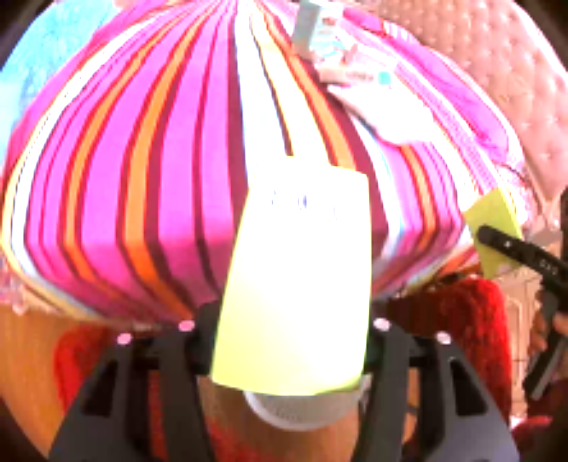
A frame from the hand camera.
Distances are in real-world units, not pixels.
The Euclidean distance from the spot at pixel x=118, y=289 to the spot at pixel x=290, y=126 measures 0.210 m.
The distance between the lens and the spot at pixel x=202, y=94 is 0.177 m.
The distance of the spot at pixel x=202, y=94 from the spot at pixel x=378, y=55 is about 0.298 m.
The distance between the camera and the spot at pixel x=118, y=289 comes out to 0.145 m.
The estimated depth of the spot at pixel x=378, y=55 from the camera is 0.253 m.
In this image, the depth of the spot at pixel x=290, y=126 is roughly 0.180 m.
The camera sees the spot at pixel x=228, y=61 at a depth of 0.216 m.
